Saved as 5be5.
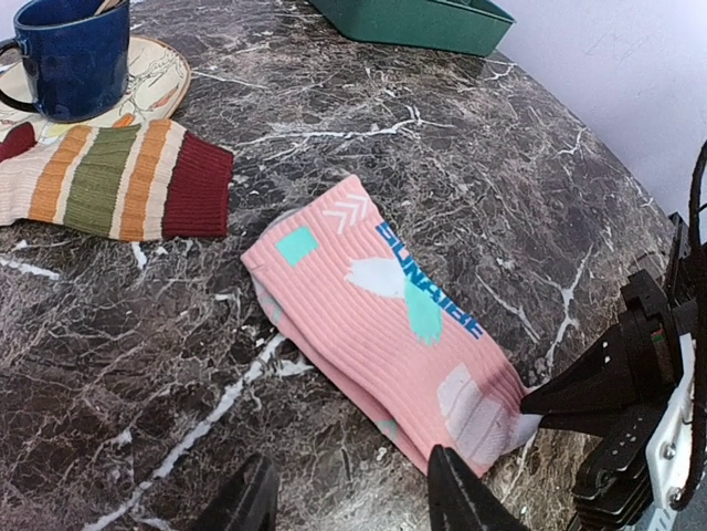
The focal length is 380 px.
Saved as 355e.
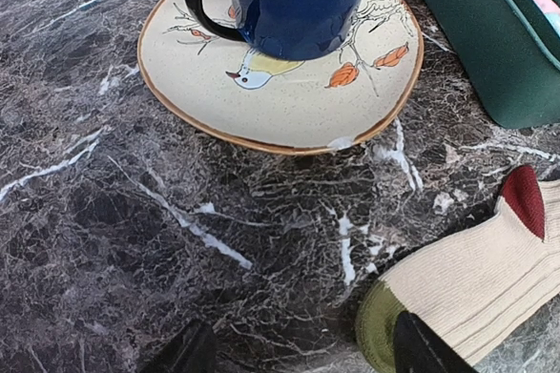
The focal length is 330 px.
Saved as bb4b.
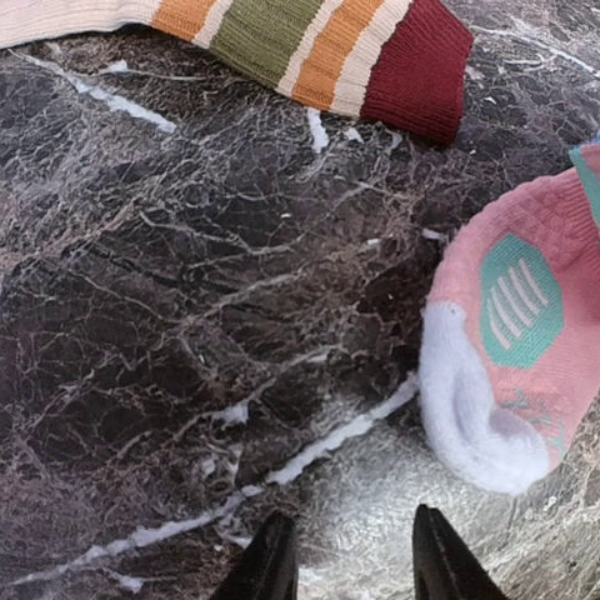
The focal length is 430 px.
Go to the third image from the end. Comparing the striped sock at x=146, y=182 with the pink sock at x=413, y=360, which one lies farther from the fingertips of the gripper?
the striped sock
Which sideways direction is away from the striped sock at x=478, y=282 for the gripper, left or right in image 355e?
left
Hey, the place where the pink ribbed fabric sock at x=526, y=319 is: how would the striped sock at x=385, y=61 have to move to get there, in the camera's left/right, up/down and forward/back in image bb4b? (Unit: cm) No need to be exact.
4 centimetres to the right, 10 centimetres down, 2 centimetres back
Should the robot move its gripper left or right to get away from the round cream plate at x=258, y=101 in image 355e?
right
